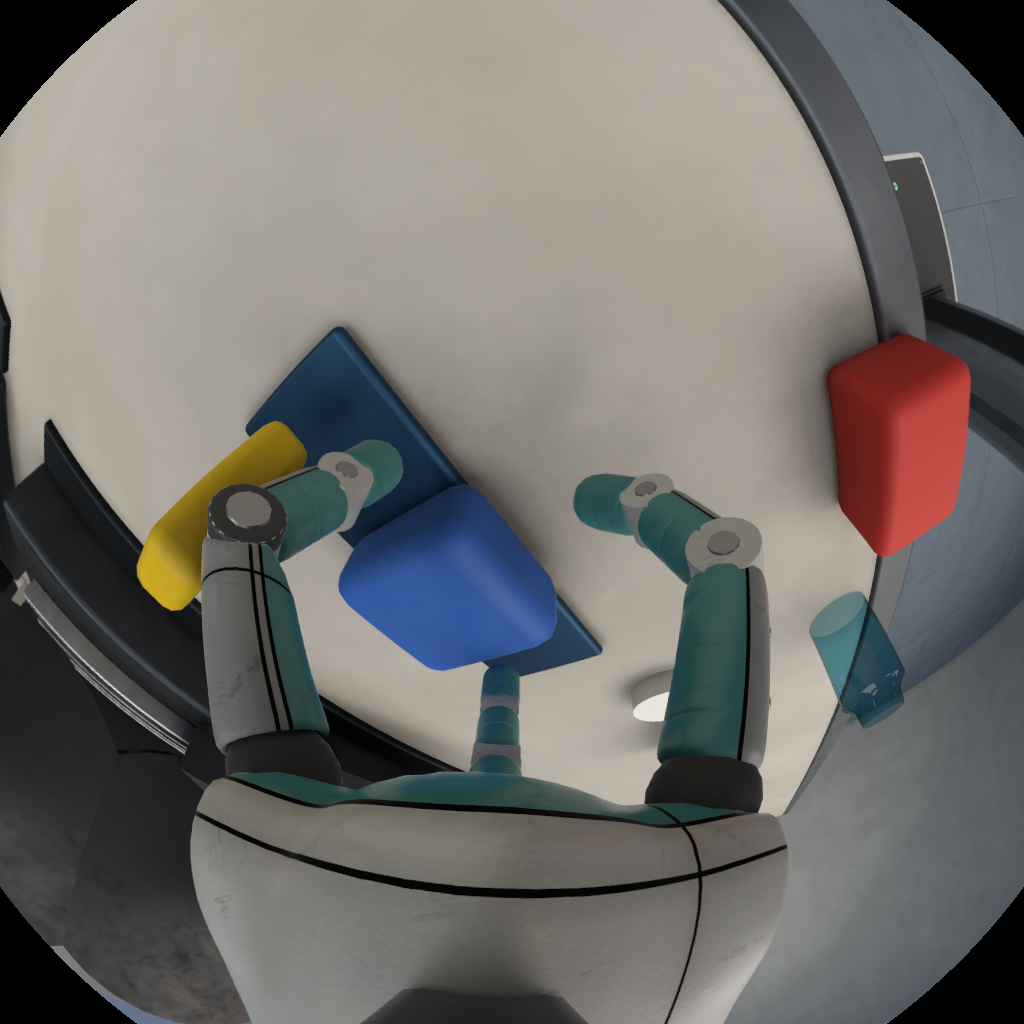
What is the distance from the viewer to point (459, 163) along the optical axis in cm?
9.3

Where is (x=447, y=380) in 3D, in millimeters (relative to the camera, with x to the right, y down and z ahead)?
(-26, -52, 145)

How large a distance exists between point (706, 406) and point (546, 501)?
84 millimetres

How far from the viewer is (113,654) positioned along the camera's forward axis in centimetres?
24.7

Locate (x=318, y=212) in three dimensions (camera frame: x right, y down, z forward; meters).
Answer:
(-0.075, -0.116, 0.103)

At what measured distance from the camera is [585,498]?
0.117 metres

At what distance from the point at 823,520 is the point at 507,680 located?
0.195 metres

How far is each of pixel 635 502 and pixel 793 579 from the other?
18.2cm

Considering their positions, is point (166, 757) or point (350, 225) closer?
point (350, 225)

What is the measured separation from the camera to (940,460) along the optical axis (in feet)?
0.287

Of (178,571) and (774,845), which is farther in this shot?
(178,571)

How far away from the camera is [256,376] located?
14.5 cm

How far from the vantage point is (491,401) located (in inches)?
5.89

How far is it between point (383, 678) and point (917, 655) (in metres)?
4.262

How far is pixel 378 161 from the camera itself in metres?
0.092

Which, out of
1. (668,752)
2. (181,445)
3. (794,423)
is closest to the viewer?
(668,752)

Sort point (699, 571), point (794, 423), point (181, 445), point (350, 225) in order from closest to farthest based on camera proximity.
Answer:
point (699, 571), point (350, 225), point (794, 423), point (181, 445)

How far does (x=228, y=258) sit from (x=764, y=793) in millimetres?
1379

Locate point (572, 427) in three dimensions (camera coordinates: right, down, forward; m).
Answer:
(0.025, -0.035, 0.154)

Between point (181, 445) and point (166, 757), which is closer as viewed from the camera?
point (181, 445)

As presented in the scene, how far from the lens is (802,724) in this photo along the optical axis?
362 mm

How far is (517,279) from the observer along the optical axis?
4.72 inches

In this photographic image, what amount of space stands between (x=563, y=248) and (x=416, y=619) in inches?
6.22
